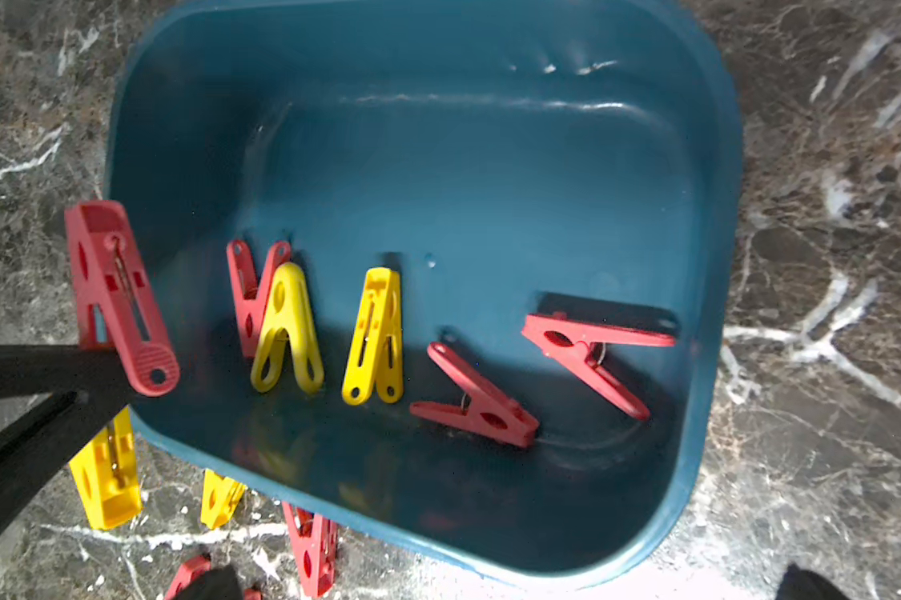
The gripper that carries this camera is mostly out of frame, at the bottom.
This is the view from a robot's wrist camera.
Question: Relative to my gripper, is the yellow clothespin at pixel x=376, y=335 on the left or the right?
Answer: Confirmed: left.

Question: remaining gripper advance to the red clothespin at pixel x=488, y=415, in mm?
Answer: Approx. 113 millimetres.

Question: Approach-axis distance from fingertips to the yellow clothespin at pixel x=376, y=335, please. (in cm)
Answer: Looks like 13.7 centimetres.

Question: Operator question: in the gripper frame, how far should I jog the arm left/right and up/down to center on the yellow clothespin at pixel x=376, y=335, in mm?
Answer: It's 57 millimetres to the left and 36 millimetres down.

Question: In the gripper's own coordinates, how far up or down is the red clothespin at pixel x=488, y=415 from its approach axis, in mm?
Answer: The up/down move of the end effector in its own frame that lines it up with the red clothespin at pixel x=488, y=415 is 56 millimetres down.

